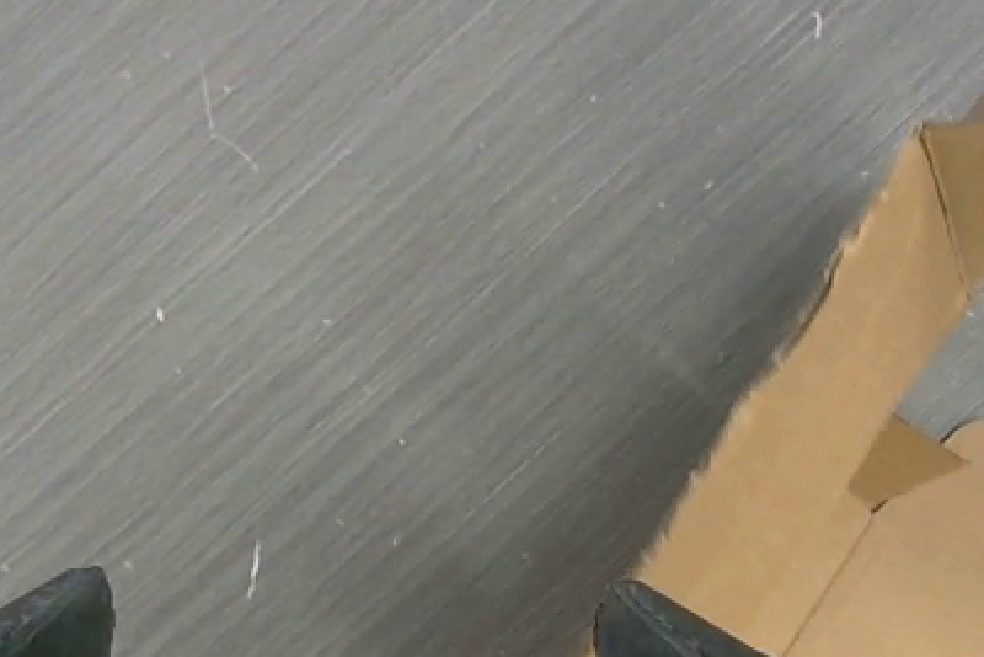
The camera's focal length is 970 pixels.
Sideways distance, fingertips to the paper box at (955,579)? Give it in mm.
Right by 238mm.
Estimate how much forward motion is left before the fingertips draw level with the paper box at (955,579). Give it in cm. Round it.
13cm.
